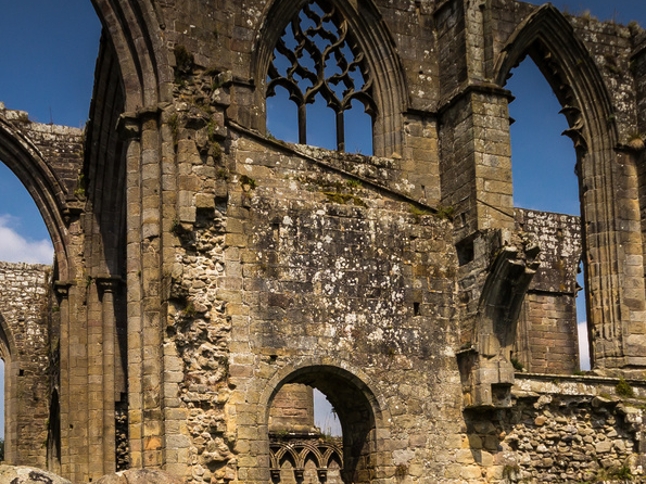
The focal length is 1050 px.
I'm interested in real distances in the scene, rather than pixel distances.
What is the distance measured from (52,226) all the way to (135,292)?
7973 millimetres

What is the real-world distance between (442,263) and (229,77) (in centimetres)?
392

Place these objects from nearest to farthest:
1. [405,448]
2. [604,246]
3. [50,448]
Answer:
[405,448], [604,246], [50,448]

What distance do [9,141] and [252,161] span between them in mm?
9080

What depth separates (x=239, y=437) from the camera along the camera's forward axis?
13.0 metres

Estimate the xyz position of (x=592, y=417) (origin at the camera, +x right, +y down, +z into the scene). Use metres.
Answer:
(3.95, 2.57, 15.19)

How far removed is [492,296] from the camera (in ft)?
47.2

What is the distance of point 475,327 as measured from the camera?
14.4 meters

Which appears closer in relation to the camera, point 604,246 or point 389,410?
point 389,410

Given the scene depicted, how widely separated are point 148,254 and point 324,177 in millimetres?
2627

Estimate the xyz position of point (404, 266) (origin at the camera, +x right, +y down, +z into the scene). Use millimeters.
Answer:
(1142, 347, 14619)

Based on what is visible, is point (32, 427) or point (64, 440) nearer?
point (64, 440)

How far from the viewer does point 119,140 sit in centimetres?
1768

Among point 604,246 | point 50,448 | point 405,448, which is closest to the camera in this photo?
point 405,448

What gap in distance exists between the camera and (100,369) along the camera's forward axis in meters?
18.6

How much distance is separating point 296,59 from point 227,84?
5.97 feet

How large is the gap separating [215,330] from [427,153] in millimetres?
4617

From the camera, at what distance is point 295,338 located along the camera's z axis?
44.9 feet

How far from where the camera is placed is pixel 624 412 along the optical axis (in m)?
15.4

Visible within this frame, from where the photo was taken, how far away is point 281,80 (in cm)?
1552

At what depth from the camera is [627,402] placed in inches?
608

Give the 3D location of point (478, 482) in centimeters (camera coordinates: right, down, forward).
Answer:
(212, 329, 1417)
